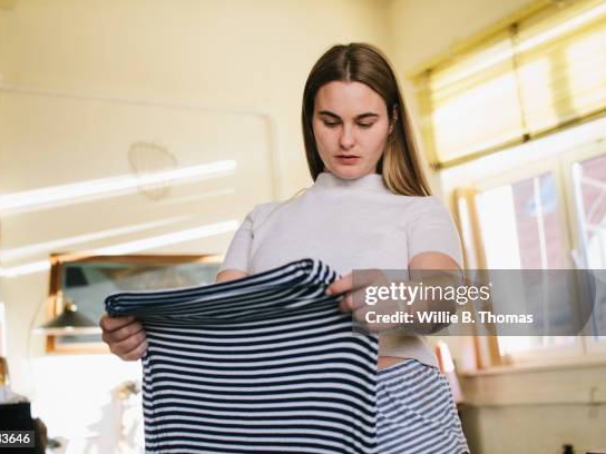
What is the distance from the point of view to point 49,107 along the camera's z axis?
15.0 ft

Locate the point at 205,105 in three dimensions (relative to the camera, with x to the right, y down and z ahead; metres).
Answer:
(-0.62, -0.77, 5.02)

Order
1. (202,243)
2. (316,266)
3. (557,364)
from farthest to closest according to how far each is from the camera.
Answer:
(202,243), (557,364), (316,266)

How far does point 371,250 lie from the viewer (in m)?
1.02

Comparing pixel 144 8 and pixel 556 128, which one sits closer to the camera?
pixel 556 128

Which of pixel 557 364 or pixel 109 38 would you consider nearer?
pixel 557 364

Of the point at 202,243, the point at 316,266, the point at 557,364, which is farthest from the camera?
the point at 202,243

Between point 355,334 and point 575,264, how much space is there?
353cm

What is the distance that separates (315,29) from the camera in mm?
5525

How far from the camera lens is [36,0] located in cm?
468

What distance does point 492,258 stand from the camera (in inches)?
184

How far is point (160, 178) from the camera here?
4.79 metres

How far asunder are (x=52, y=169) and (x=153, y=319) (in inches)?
149

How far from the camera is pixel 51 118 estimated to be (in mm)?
4560

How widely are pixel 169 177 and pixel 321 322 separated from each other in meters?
4.04

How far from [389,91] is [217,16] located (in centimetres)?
434

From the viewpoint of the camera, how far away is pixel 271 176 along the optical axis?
5161 millimetres

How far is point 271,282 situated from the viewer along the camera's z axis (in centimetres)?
84

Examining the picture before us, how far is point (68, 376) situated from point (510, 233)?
2.60m

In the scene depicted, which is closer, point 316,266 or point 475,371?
point 316,266

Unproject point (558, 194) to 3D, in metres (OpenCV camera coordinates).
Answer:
(1.38, -0.18, 4.28)

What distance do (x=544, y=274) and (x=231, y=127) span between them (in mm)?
2123

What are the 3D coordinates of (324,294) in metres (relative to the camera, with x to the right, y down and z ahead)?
(0.02, 0.07, 0.85)
